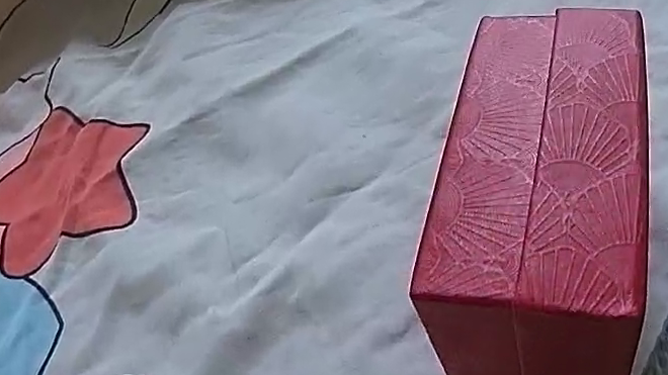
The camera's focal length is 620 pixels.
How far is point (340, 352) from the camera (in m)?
0.153
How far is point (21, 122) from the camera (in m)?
0.231
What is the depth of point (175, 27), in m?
0.249
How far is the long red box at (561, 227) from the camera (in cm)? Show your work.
Real size: about 3.4 cm
Endpoints: (426, 220), (648, 233)
Size in the image = sqrt((648 - 426)^2 + (233 - 220)^2) = 222 px
Depth = focal length * real size / size in the image = 620 * 3.4 / 222 = 9.5 cm
